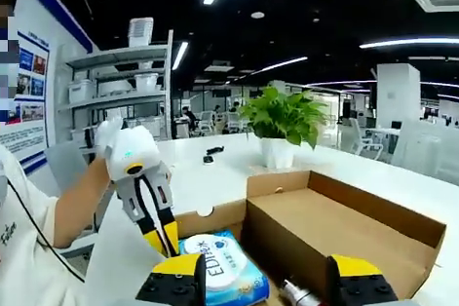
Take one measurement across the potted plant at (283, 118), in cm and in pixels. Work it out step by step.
Real span ≈ 23.6 cm
Edge pixels: (263, 93), (301, 141)
Span in the image = sqrt((301 - 263)^2 + (141 - 93)^2) = 61 px
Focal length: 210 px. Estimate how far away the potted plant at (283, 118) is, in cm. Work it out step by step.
Depth = focal length * real span / span in the image = 210 * 23.6 / 61 = 81.2 cm
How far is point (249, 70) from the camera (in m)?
5.090
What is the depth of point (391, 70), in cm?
396.9
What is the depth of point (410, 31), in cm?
223.2
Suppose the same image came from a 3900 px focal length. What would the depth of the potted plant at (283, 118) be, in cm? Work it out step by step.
Depth = focal length * real span / span in the image = 3900 * 23.6 / 61 = 1508.9 cm
